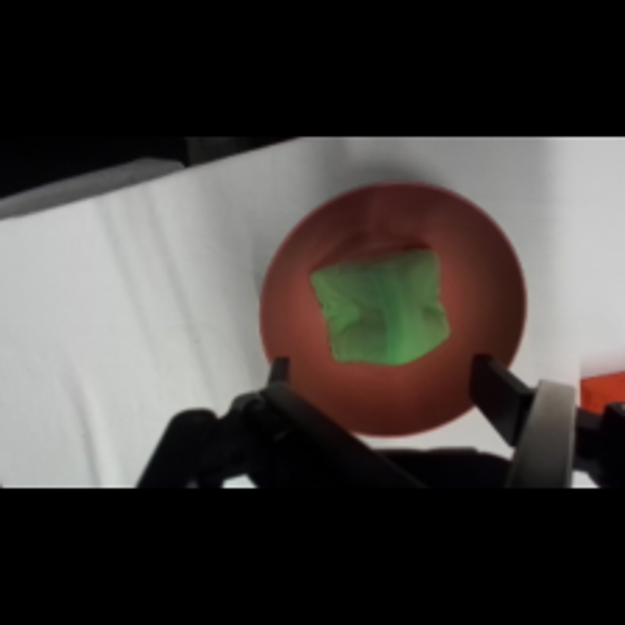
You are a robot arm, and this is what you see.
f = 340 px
**Question:** How broad is the green triangle? [centimetres]
**Answer:** 8.7 cm

**Question:** What distance is the green triangle from the camera at? [centimetres]
**Answer:** 24.1 cm

**Question:** The bowl — depth? [centimetres]
**Answer:** 25.1 cm

